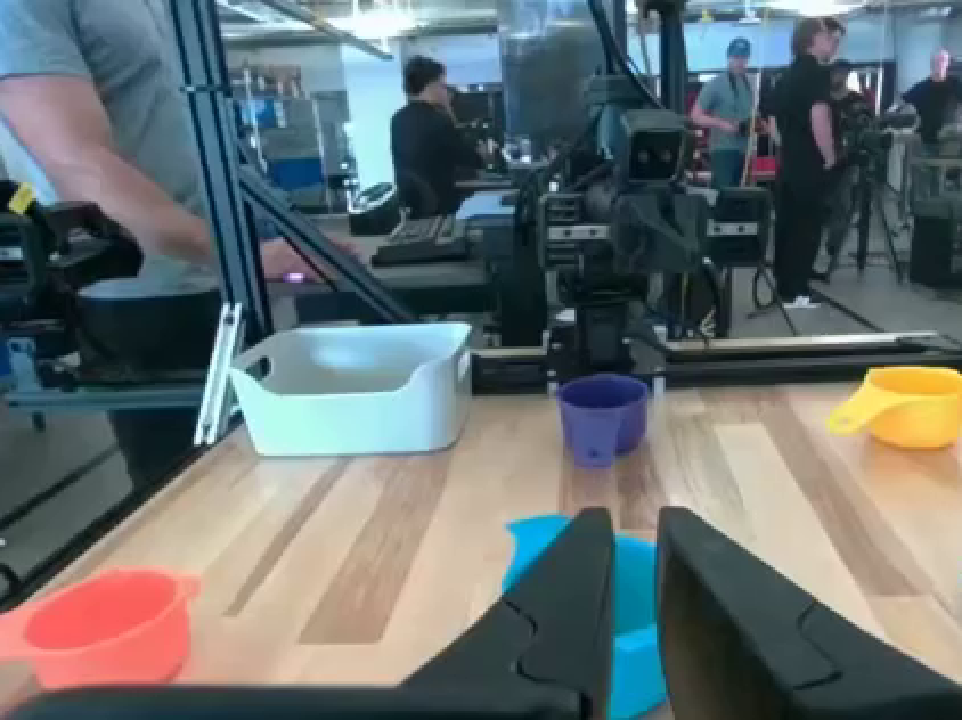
how far forward must the claw go to be level with the red-orange measuring cup
A. 18.2 centimeters
B. 12.0 centimeters
C. 27.8 centimeters
Answer: A
How far to the left or right of where the gripper is pointing is the red-orange measuring cup?
A. right by 22.3 centimeters
B. left by 22.3 centimeters
Answer: B
Please report the up or down distance, in the wrist camera image, between the gripper's pointing line and the red-orange measuring cup.
A. down by 16.6 centimeters
B. up by 16.6 centimeters
Answer: A
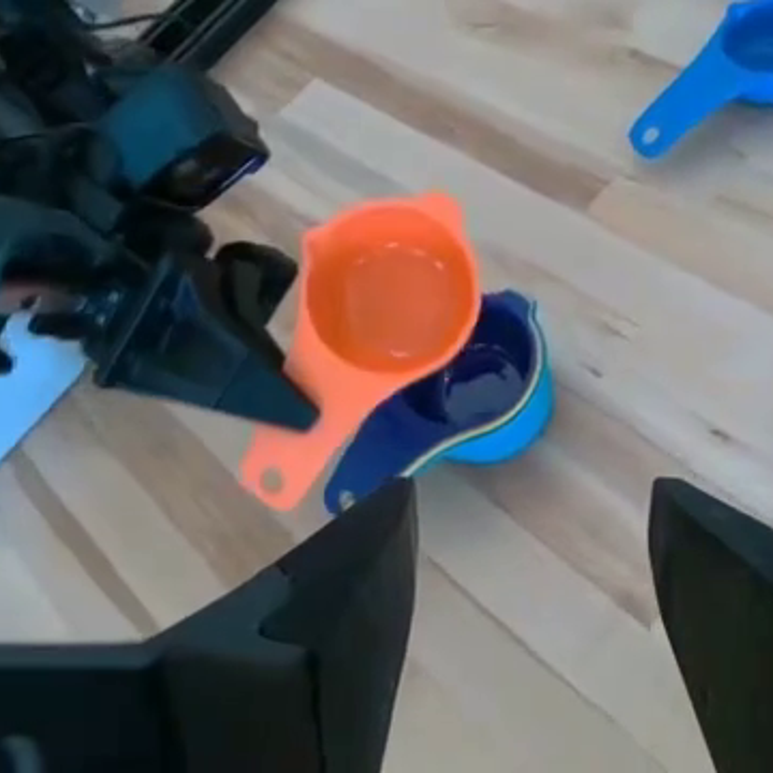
how far forward must the claw go to be level with the orange cup
A. 10.6 centimeters
B. 3.6 centimeters
C. 18.3 centimeters
D. 6.1 centimeters
Answer: C
How far to the left or right of where the gripper is pointing is the orange cup?
A. right by 4.3 centimeters
B. left by 4.3 centimeters
Answer: B
